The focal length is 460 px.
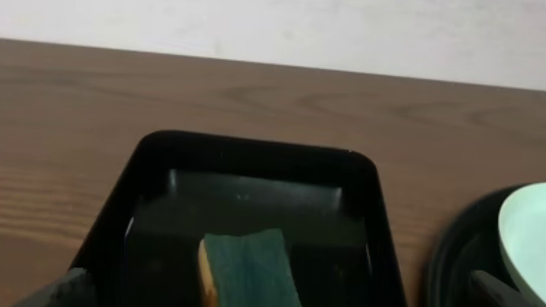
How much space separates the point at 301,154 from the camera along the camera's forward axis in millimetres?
364

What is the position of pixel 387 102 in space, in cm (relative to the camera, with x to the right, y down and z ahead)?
(13.7, -6.2, 54.4)

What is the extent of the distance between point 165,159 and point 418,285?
0.693ft

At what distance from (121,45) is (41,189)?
286mm

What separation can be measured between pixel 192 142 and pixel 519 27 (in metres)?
0.454

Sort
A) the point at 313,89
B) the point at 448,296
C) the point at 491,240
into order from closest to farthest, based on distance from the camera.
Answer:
the point at 448,296, the point at 491,240, the point at 313,89

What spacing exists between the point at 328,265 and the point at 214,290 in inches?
3.69

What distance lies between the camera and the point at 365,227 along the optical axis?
1.155 ft

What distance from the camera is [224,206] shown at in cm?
36.0

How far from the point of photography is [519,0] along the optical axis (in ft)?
1.795

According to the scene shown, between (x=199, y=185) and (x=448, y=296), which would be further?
(x=199, y=185)

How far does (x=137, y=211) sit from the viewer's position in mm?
342

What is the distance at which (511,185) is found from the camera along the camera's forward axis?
42.5 cm

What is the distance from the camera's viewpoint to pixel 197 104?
0.493m

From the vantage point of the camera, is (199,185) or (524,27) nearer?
(199,185)

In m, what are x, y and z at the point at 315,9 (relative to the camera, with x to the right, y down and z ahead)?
(0.053, -0.177, 0.554)

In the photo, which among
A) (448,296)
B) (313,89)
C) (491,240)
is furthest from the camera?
(313,89)

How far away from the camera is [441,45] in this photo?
22.89 inches

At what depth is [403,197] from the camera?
0.394 metres

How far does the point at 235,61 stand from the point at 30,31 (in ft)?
0.875

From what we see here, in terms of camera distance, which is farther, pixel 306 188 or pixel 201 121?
pixel 201 121

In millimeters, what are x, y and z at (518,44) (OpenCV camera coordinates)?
(318, -141, 579)

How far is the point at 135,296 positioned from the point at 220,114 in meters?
0.236
